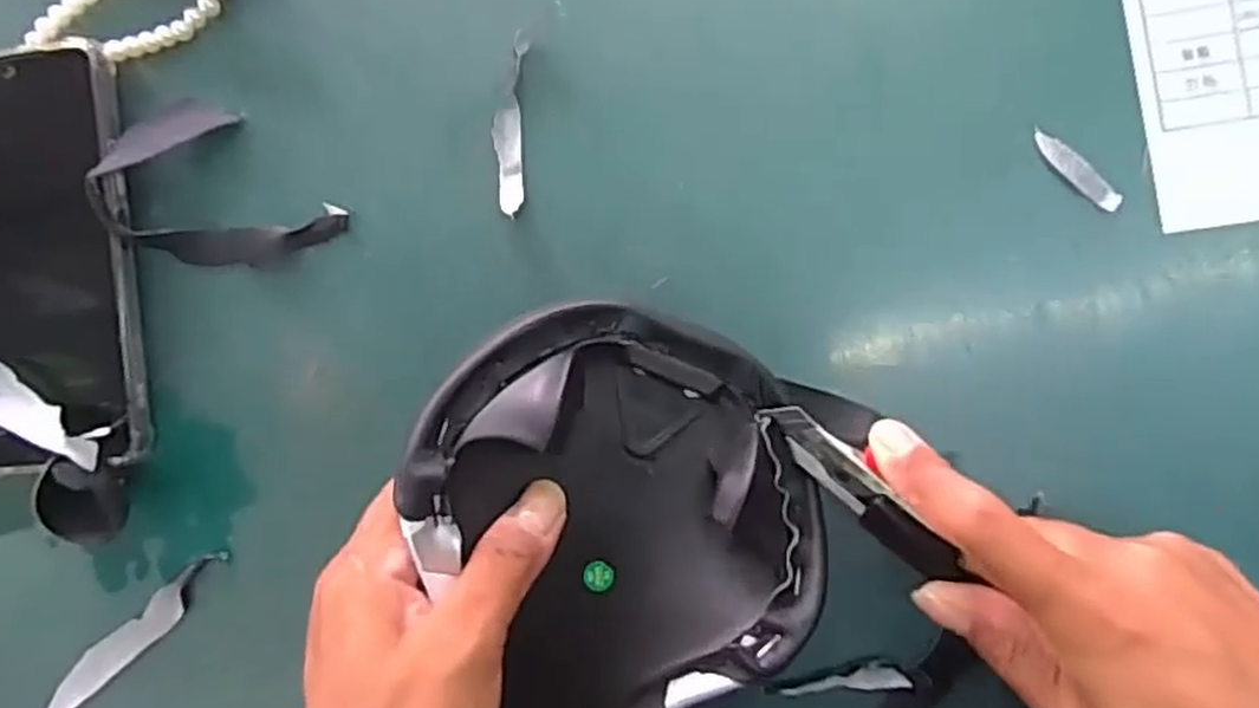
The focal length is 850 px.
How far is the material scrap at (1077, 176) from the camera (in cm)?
29.9
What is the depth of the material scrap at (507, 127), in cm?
32.3
